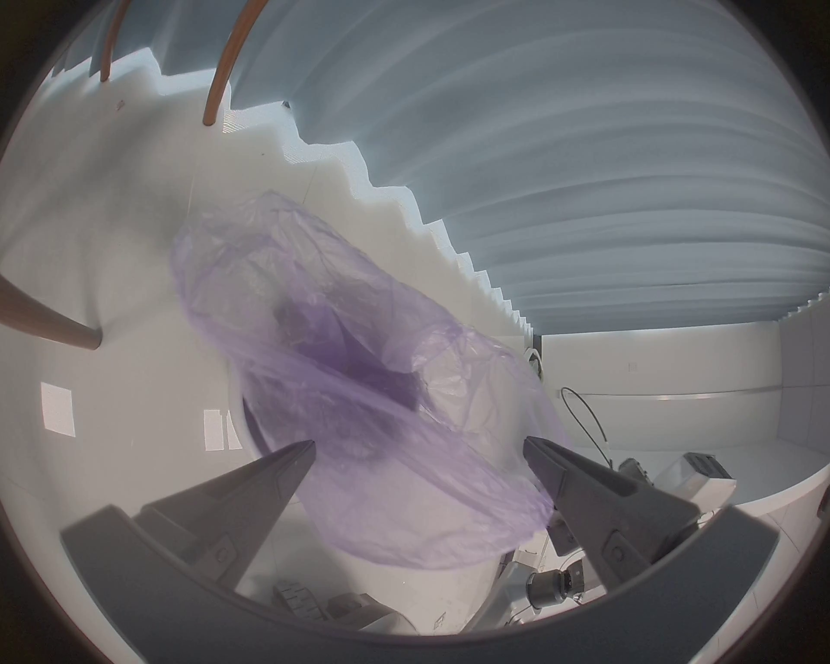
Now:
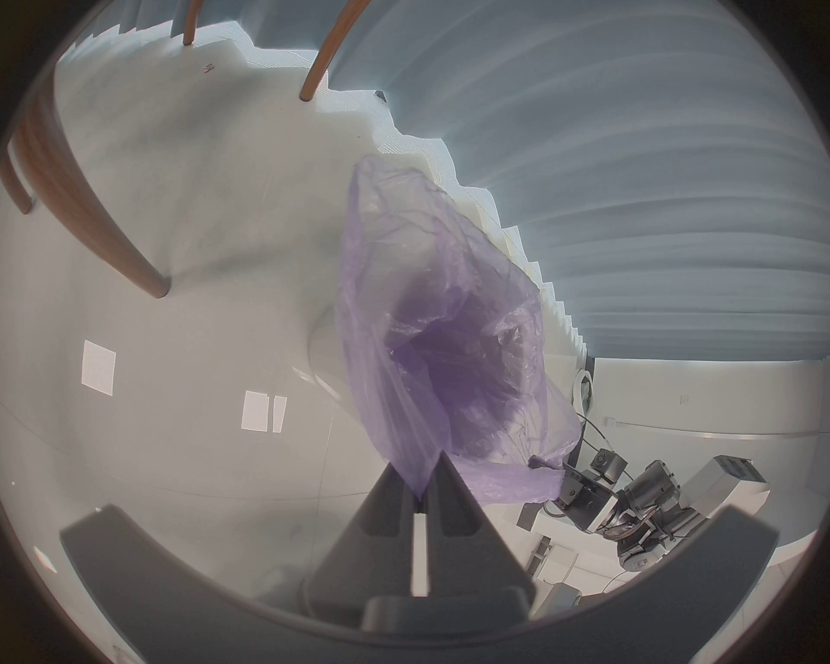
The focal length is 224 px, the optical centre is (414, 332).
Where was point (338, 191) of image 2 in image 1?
[243, 215]
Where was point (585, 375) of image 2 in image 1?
[533, 353]
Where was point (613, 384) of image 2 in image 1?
[562, 358]
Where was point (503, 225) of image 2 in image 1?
[425, 220]
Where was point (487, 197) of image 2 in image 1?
[407, 194]
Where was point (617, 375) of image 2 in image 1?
[565, 349]
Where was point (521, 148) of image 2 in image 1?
[428, 145]
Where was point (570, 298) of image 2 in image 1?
[506, 284]
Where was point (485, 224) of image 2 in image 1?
[408, 221]
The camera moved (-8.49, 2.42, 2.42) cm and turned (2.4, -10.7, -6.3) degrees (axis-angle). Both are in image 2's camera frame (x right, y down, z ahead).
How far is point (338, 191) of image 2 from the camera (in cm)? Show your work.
Same point in image 1: (243, 215)
Lens distortion: too large to triangulate
Depth by eye ≈ 34.6 cm
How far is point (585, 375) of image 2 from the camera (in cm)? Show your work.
Same point in image 1: (533, 353)
Lens distortion: too large to triangulate
Depth by eye ≈ 155.9 cm
